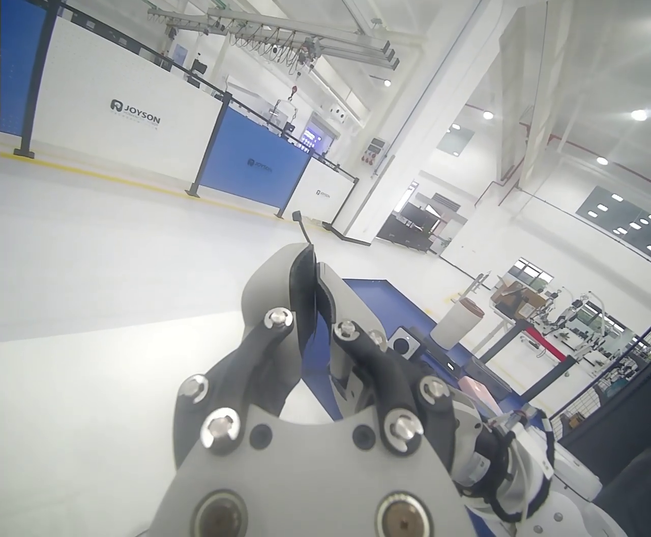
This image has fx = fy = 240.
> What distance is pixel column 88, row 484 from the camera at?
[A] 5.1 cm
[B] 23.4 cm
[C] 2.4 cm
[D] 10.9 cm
[B] 23.4 cm
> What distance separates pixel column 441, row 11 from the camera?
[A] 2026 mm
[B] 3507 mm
[B] 3507 mm
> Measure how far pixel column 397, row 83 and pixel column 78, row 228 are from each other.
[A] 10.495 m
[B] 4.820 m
[B] 4.820 m
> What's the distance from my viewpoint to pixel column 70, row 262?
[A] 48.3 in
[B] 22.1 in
[A] 48.3 in
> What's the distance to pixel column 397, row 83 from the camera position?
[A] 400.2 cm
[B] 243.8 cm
[A] 400.2 cm
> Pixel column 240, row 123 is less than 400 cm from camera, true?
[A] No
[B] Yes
[B] Yes
